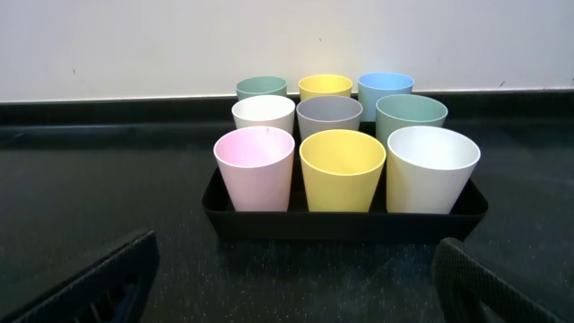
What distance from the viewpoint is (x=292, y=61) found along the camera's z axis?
46.7cm

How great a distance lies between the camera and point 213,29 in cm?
45.4

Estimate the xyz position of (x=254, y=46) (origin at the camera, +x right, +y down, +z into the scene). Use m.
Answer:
(-0.042, -0.185, 0.462)

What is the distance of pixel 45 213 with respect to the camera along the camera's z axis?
13.78 inches

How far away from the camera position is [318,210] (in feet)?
0.897

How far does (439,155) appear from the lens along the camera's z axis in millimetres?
289

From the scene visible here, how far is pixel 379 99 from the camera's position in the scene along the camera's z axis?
370 millimetres

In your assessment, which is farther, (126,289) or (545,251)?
(545,251)

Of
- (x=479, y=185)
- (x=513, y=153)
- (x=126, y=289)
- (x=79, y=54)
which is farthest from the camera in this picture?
(x=79, y=54)

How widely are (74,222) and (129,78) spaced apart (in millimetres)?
279

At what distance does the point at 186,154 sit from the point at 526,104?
21.13 inches

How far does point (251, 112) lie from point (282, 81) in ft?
0.347

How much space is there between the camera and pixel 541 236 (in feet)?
0.908

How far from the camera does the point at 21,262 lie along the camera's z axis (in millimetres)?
288

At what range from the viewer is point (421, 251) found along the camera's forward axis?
0.887 feet

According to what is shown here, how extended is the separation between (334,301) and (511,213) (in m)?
0.220

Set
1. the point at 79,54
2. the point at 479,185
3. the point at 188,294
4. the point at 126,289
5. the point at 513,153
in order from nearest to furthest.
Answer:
the point at 126,289 < the point at 188,294 < the point at 479,185 < the point at 513,153 < the point at 79,54

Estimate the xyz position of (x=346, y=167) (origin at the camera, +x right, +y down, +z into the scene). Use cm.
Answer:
(6.8, 0.5, 30.2)

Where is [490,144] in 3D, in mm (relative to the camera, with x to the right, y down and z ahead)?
(309, -26, 425)

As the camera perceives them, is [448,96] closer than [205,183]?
No

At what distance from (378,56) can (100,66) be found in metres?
0.466

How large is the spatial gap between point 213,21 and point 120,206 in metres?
0.302
